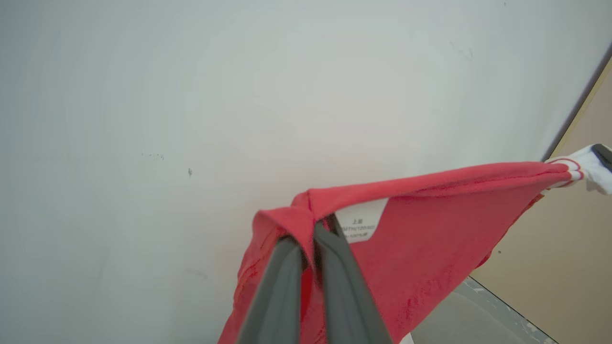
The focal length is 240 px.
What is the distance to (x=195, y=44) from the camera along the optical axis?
185 millimetres

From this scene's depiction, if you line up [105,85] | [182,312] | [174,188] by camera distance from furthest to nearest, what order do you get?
1. [182,312]
2. [174,188]
3. [105,85]

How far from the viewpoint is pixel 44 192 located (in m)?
0.186

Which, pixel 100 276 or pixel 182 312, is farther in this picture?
pixel 182 312

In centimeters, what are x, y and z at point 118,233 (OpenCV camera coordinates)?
(-18.3, 6.7, 22.4)

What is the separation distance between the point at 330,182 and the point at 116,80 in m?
0.235

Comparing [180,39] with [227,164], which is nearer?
[180,39]

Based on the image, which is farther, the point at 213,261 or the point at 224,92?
the point at 213,261

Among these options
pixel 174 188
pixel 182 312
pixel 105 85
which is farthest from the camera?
pixel 182 312

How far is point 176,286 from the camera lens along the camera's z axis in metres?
0.278

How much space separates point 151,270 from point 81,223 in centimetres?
8.7

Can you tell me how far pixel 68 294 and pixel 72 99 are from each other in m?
0.207

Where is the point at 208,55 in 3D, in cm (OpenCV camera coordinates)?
(-8.0, -9.1, 19.2)

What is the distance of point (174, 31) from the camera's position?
0.579 ft

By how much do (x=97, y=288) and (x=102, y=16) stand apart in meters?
0.263

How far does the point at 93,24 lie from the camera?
15.6cm

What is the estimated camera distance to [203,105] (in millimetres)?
208

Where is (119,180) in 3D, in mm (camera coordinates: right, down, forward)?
(-167, 14, 206)

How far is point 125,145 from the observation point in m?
0.198

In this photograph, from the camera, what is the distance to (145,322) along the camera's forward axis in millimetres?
283

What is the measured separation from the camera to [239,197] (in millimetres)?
260

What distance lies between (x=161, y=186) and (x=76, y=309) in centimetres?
17.8

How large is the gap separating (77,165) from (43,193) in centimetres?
3.9
